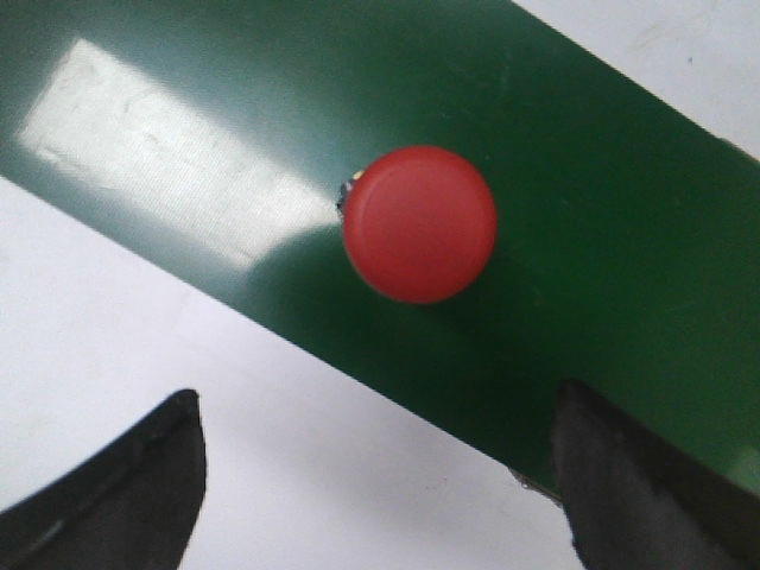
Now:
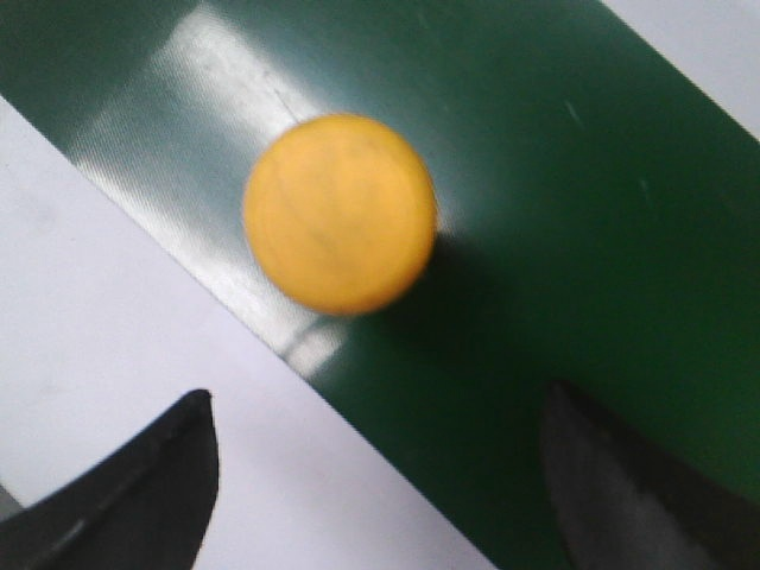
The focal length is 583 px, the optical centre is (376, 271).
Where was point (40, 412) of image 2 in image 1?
[37, 437]
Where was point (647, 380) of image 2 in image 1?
[570, 272]
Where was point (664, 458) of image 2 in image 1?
on the gripper
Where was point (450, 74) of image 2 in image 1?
[362, 49]
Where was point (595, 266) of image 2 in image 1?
[512, 188]
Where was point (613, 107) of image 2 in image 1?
[500, 54]
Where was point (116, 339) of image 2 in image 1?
[96, 351]
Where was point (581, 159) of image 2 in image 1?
[483, 102]
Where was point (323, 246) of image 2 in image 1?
moved
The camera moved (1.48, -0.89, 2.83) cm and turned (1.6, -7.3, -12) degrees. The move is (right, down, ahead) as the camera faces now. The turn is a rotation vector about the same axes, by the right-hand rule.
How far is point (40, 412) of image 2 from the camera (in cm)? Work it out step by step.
Match in image 1: (37, 437)
Lens distortion: small
Without the rotation = (37, 437) rotated by (-1.6, 7.3, 12) degrees = (101, 381)
Disparity in x = 101 - 40 = 61 px
Pixels from centre = 101 - 376 = -275 px
Depth = (focal length · move right - pixels from centre · move ahead) / disparity = (583 · 1.48 - (-275) · 2.83) / 61 = (862.84 - (-778.25)) / 61 = 1641.09 / 61 = 26.9 cm
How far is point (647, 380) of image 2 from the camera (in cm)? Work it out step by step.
Match in image 1: (570, 272)
Lens distortion: small
Without the rotation = (570, 272) rotated by (-1.6, 7.3, 12) degrees = (650, 339)
Disparity in y = 339 - 380 = -41 px
Pixels from centre = 339 - 271 = 68 px
Depth = (focal length · move down - pixels from centre · move ahead) / disparity = (583 · (-0.89) - 68 · 2.83) / (-41) = (-518.87 - 192.44) / (-41) = -711.31 / (-41) = 17.3 cm
